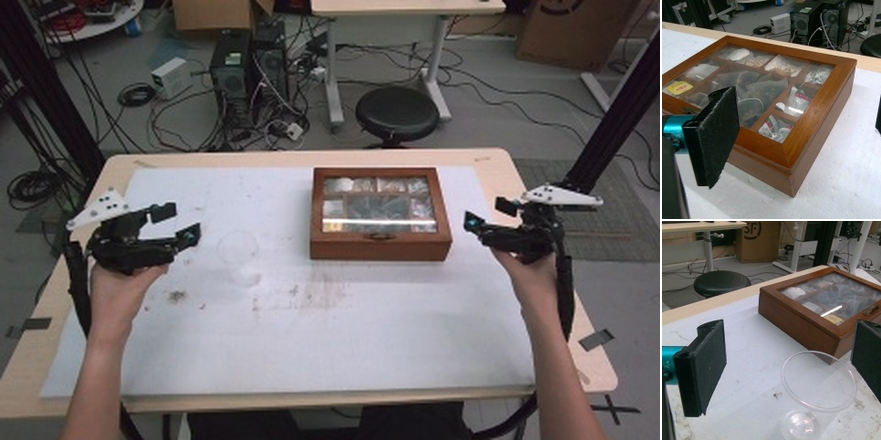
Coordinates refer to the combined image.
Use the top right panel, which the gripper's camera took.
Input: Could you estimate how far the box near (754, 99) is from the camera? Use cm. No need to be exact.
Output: That's 26 centimetres.
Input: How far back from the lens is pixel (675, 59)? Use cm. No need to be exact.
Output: 49 centimetres from the camera.
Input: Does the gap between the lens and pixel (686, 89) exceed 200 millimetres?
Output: yes
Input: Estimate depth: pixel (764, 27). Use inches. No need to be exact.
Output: Roughly 89 inches from the viewpoint.
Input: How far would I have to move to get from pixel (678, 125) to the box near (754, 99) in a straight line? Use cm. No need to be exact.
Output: ~18 centimetres
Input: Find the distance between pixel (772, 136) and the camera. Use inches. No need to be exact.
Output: Depth: 9 inches.
